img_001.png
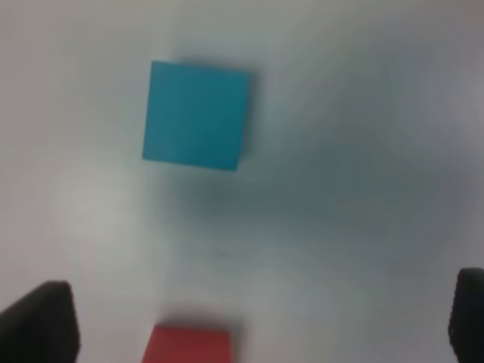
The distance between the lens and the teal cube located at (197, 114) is 18cm.
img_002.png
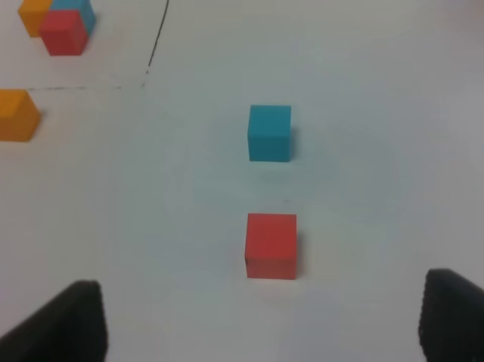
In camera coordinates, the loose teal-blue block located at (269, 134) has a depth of 43cm.
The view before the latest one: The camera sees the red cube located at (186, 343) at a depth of 22cm.
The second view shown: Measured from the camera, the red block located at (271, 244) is 36cm away.
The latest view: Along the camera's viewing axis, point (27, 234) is 42cm out.
